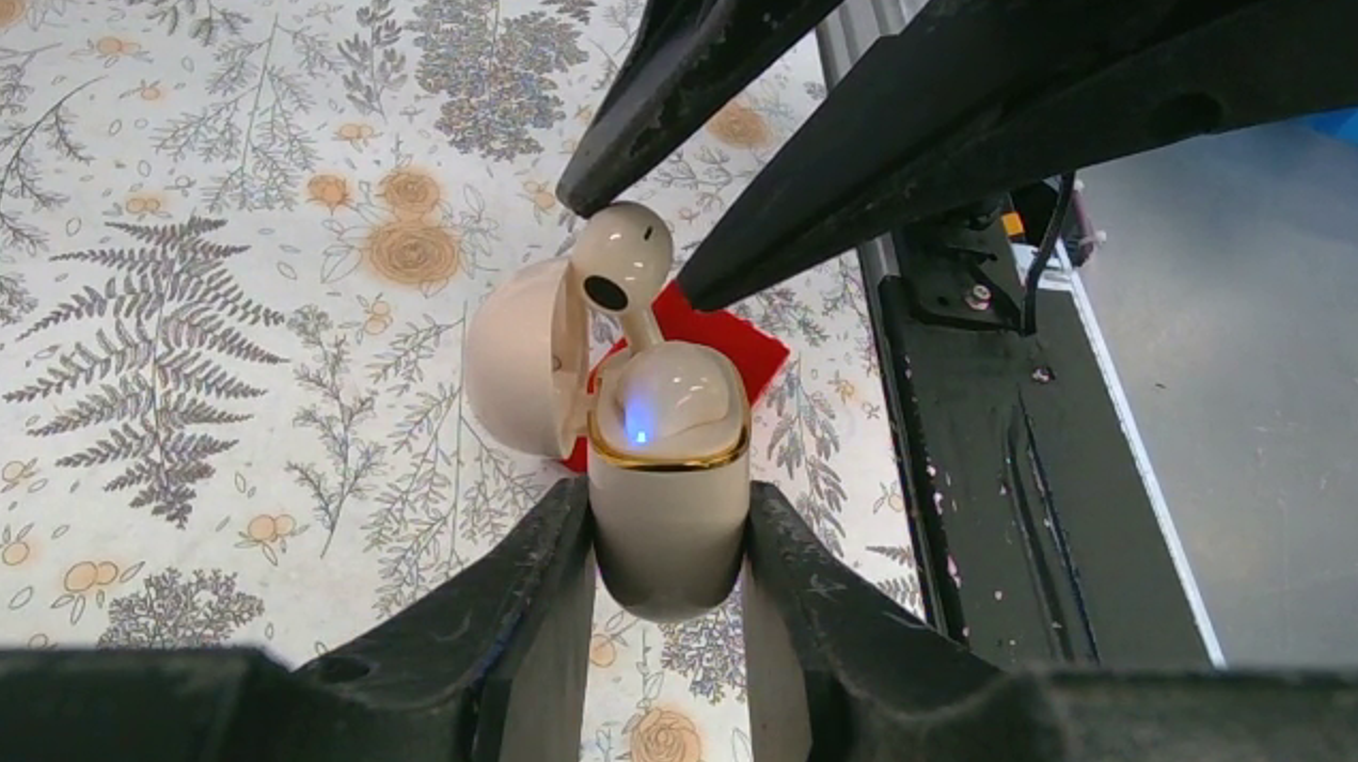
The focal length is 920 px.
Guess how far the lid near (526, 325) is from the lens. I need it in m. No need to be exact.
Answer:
0.12
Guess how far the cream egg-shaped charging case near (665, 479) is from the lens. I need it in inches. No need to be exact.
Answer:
5
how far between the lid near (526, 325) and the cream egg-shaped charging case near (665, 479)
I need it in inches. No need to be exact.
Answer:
1
